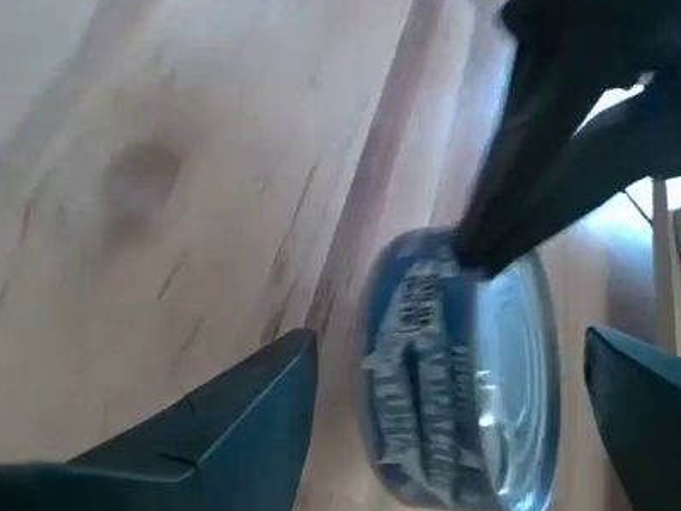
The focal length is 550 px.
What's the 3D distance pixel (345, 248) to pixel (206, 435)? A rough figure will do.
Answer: The distance is about 146 mm.
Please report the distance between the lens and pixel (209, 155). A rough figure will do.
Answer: That's 182 mm.
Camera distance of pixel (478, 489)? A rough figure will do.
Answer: The depth is 122 mm.
